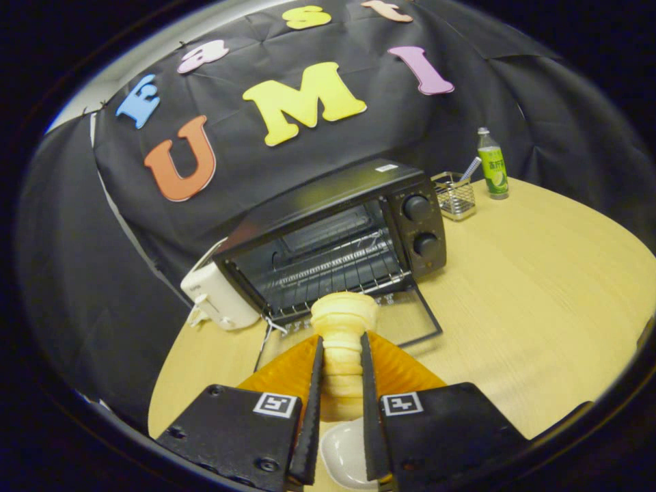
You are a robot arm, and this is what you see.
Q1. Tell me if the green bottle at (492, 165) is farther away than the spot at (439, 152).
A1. no

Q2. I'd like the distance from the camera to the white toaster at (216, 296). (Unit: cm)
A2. About 37.1 cm.

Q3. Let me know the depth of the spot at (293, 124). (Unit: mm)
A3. The spot at (293, 124) sits about 586 mm away.

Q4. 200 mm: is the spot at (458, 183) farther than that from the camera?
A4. yes

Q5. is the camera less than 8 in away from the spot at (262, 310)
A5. no

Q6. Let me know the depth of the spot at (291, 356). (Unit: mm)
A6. Roughly 107 mm from the viewpoint.

